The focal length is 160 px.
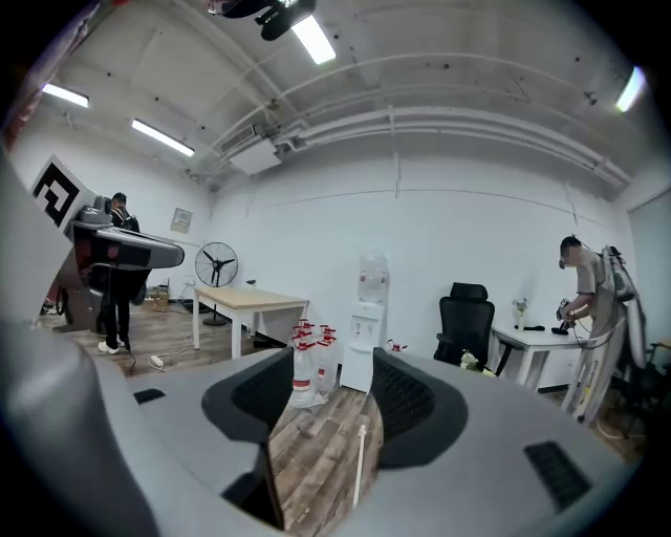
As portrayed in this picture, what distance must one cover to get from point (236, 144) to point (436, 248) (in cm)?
301.7

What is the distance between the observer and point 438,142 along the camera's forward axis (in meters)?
1.467

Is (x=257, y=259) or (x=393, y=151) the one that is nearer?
(x=393, y=151)

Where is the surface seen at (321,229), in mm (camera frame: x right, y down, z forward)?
(-180, -535, 1935)

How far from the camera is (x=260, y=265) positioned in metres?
2.290

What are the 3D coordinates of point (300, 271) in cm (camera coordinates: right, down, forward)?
(-45.0, -1.0, 198.6)

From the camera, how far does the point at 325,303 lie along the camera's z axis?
1.798 m

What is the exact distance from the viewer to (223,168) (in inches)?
103.45

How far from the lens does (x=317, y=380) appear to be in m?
1.164

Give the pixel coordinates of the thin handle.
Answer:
[360,466]

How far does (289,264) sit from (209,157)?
292.0cm

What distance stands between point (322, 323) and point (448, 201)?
193.7cm

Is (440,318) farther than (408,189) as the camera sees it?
No

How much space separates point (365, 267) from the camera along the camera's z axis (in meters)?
1.433

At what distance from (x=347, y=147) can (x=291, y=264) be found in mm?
1888

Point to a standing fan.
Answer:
[216, 261]

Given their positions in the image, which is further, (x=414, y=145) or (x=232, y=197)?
(x=232, y=197)

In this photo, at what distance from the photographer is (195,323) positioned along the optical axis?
54.52 inches

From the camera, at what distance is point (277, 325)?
2.046 metres
